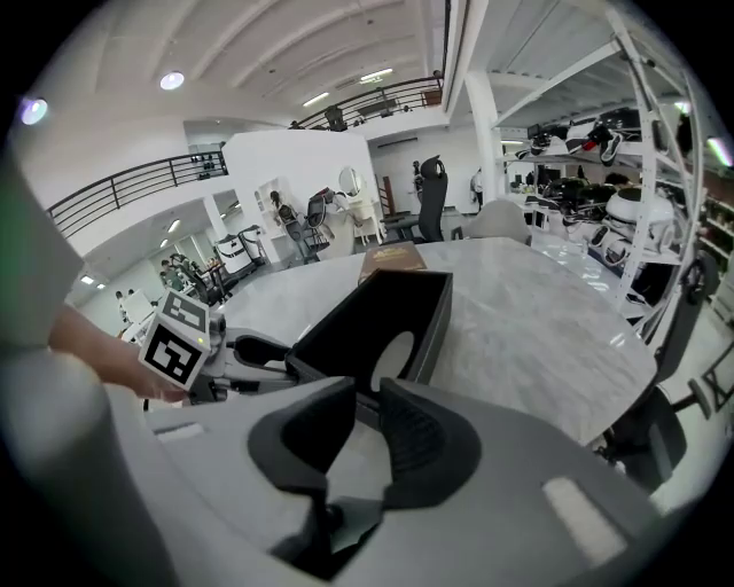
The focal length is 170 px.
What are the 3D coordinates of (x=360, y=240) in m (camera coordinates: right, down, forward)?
(-0.157, -1.170, 3.747)

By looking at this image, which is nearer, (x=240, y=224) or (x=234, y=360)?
(x=234, y=360)

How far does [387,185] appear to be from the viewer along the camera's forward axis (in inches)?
166.26

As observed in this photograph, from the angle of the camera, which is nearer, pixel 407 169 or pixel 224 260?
pixel 224 260

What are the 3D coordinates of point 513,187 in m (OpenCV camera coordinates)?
(5.591, -4.051, 4.838)

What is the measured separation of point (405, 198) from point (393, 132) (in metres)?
2.01

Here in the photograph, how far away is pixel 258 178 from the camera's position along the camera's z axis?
336.2 centimetres

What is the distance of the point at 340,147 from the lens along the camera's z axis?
271.1cm

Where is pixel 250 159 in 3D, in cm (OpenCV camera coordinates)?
(-287.1, -326.0, 312.0)

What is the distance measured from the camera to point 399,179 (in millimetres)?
4679

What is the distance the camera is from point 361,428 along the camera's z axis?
0.17 metres

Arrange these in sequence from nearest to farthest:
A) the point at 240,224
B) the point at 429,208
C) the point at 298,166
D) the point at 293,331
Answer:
the point at 293,331 → the point at 429,208 → the point at 298,166 → the point at 240,224

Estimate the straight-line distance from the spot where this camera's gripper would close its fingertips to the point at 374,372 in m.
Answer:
0.15

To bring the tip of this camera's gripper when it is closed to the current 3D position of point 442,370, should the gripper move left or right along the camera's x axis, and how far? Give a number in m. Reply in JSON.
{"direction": "right", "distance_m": 0.106}

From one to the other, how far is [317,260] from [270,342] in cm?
119.1

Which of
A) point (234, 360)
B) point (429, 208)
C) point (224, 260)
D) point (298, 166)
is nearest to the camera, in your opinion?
point (234, 360)

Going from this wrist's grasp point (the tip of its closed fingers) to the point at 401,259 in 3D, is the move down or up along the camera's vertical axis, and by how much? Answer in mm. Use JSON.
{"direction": "up", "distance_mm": 137}

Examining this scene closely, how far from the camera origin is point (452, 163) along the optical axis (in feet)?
13.30

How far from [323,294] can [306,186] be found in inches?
150.80

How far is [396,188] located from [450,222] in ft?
6.71

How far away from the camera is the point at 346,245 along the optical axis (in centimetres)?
105.4

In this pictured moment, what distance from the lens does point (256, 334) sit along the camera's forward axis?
24.7cm

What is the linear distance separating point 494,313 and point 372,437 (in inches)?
10.85

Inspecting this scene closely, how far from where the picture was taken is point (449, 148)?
382.7 cm

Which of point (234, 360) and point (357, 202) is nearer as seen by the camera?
point (234, 360)

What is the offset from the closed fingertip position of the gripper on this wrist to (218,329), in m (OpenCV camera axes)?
(-0.181, -0.006, 0.069)

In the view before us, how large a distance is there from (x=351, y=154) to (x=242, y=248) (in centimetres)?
330.3
